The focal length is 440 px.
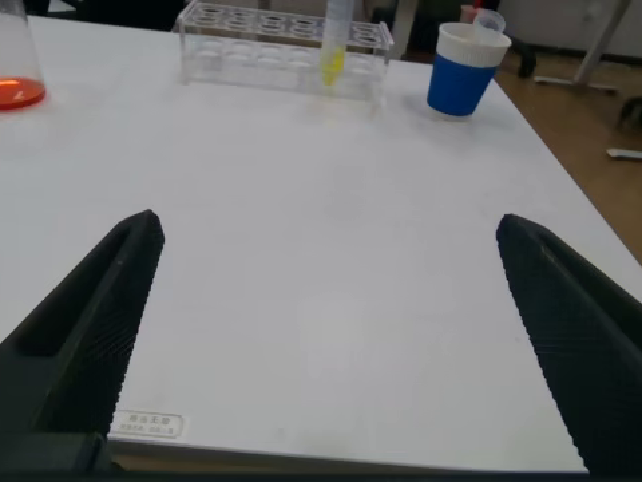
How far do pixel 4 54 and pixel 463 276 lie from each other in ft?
1.466

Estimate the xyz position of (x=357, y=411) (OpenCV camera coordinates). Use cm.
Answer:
(2.0, 9.3, 23.7)

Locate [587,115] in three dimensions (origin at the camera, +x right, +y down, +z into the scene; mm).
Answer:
(1494, -701, 2506)

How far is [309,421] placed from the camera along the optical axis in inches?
8.99

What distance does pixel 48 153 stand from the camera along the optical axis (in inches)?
14.55

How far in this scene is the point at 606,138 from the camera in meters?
2.310

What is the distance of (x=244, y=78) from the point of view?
20.59 inches

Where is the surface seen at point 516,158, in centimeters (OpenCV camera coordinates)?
(20.9, -8.8, 47.6)

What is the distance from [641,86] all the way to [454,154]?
11.173 ft

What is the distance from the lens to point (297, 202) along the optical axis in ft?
1.206

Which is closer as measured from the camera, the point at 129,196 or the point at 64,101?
the point at 129,196

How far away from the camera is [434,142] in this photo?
1.569ft

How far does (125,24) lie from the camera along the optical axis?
1.093m

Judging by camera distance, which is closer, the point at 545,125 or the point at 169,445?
the point at 169,445

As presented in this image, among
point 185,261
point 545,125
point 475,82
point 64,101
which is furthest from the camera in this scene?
point 545,125

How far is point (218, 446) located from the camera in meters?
0.210

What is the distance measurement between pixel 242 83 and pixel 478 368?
0.414 m

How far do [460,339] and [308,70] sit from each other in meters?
0.362

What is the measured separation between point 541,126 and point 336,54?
7.129 feet

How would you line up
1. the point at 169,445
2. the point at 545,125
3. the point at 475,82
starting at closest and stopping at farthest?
1. the point at 169,445
2. the point at 475,82
3. the point at 545,125

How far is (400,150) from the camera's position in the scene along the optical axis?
45.7 cm

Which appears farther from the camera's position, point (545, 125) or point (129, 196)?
point (545, 125)

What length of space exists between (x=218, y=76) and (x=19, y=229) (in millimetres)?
305
